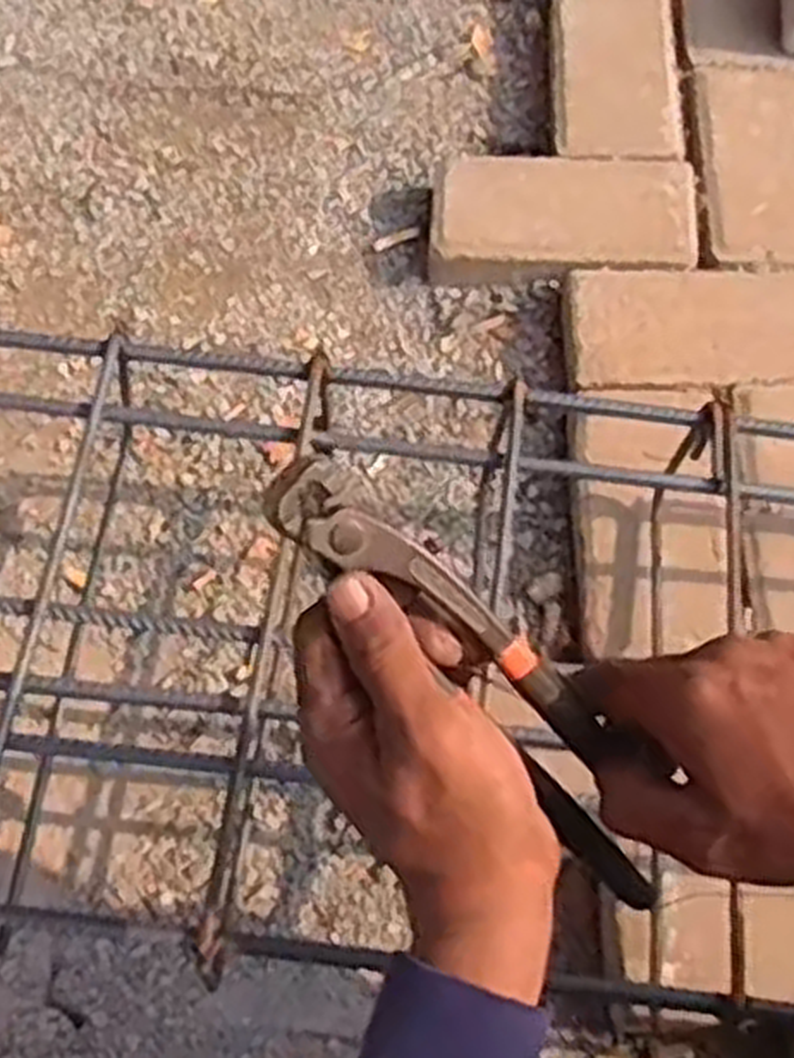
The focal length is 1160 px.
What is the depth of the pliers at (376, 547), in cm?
41.6
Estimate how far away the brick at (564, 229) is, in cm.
93.9
